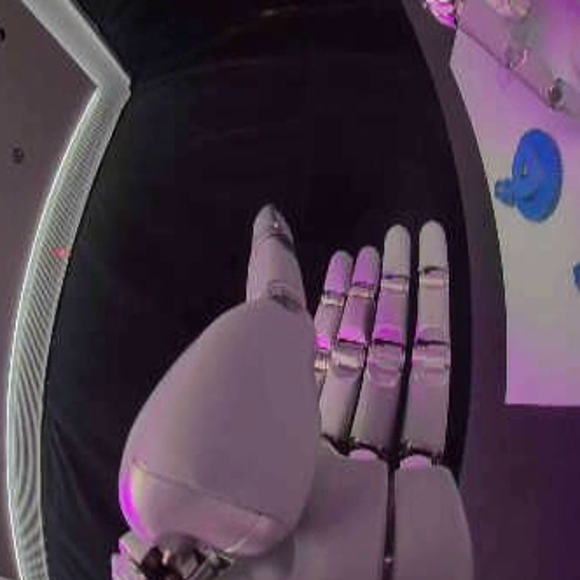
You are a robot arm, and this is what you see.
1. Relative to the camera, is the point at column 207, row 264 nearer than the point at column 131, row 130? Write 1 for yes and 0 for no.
1
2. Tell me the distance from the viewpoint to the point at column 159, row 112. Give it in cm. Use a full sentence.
The scene depth at the point at column 159, row 112 is 101.5 cm.
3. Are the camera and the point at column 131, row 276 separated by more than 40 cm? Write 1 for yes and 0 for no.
1
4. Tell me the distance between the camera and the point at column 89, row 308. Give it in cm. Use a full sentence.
The camera is separated from the point at column 89, row 308 by 76.1 cm.
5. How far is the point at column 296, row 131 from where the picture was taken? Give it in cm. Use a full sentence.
Looking through the camera, the point at column 296, row 131 is about 77.4 cm away.
